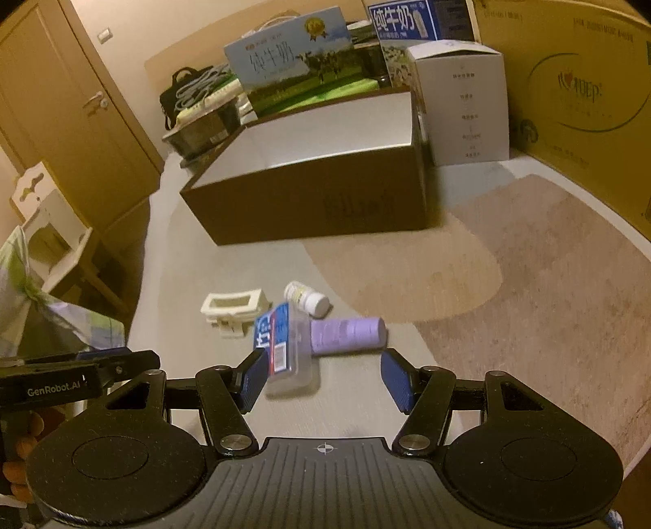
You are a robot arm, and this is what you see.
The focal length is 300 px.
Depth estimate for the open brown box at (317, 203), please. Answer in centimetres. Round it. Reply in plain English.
The open brown box at (317, 203) lies at roughly 37 centimetres from the camera.
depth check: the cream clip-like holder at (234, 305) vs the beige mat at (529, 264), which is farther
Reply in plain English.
Looking at the cream clip-like holder at (234, 305) and the beige mat at (529, 264), the one further back is the cream clip-like holder.
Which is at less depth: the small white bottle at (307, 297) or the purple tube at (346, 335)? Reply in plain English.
Between the small white bottle at (307, 297) and the purple tube at (346, 335), the one closer to the camera is the purple tube.
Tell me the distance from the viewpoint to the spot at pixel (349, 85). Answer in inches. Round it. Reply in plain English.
From where the picture was taken, the spot at pixel (349, 85) is about 24 inches away.
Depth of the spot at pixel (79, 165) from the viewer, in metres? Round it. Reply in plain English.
The range from the camera to the spot at pixel (79, 165) is 1.34 metres.
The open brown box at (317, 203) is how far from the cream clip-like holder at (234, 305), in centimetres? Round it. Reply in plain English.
The Euclidean distance from the cream clip-like holder at (234, 305) to the open brown box at (317, 203) measures 16 centimetres.
